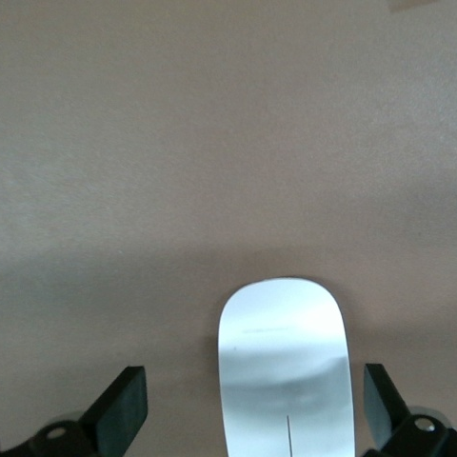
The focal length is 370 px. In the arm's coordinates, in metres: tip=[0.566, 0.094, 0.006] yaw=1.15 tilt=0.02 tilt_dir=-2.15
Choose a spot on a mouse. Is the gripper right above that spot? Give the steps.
Mouse: at (283, 353)
Going straight down, the gripper lands at: (257, 367)
Offset right in the image ≈ 0.011 m
Offset up in the image ≈ 0.006 m
Image right, in the arm's axes = (cos(yaw), sin(yaw)) = (cos(1.15), sin(1.15)) = (0.408, 0.913)
Image up, in the arm's axes = (-sin(yaw), cos(yaw)) = (-0.913, 0.408)
Move = offset right × image right + offset up × image up = 0.011 × (0.408, 0.913) + 0.006 × (-0.913, 0.408) = (-0.001, 0.012) m
Target = tip + move = (0.566, 0.094) + (-0.001, 0.012) = (0.565, 0.106) m
Distance to move = √((-0.001)² + 0.012²) = 0.012 m
Lined up (within 0.02 m)? 0.012 < 0.02, so yes
